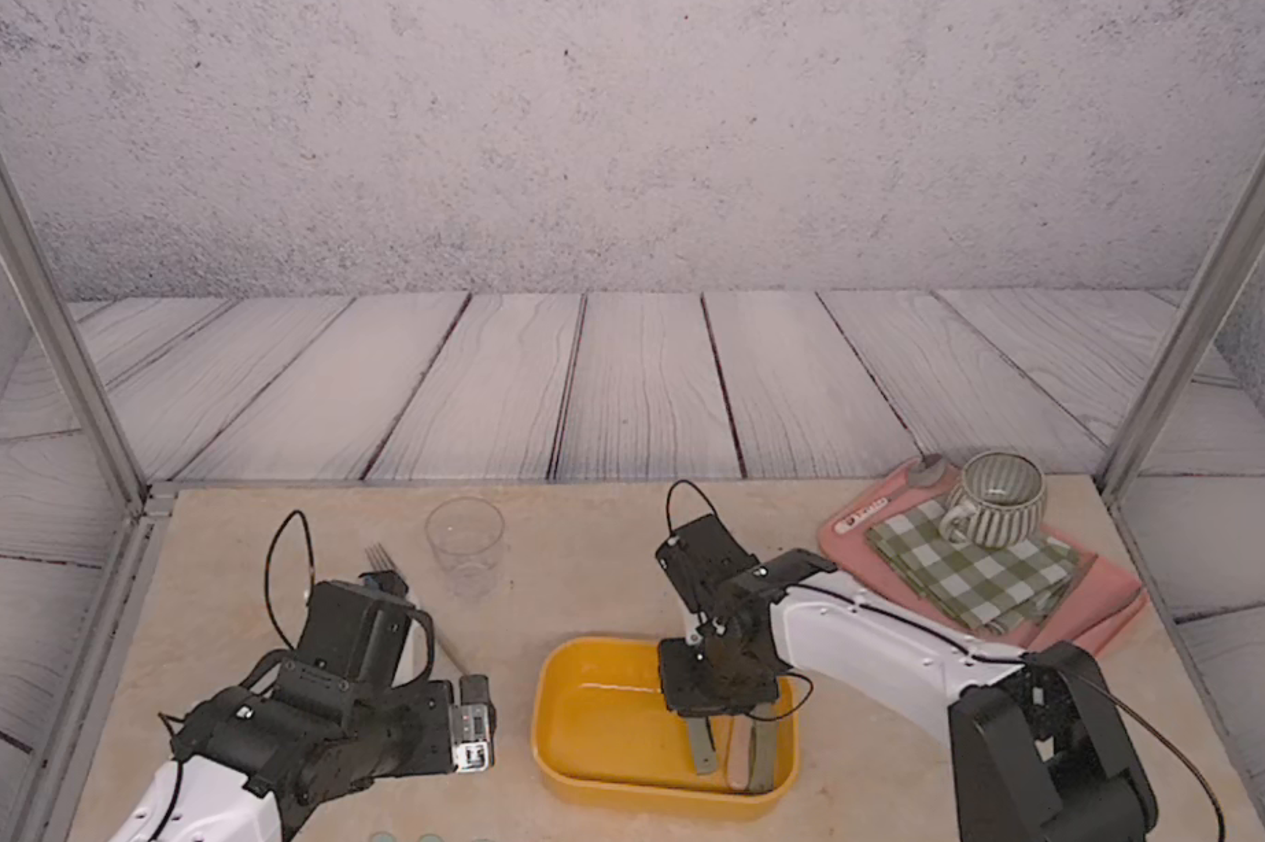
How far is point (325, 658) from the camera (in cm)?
61.3
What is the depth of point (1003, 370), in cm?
116.2
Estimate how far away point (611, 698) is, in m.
1.041
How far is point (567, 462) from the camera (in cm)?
125.0
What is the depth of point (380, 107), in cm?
93.4
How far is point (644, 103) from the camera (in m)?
0.934
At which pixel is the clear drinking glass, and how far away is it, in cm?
(467, 556), 114.7 cm
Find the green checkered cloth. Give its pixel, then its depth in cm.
(995, 590), 112.0 cm
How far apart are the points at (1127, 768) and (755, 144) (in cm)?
64.8
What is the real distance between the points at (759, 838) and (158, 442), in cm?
81.4
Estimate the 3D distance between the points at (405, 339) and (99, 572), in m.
0.462
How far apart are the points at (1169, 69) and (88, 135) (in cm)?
96.6
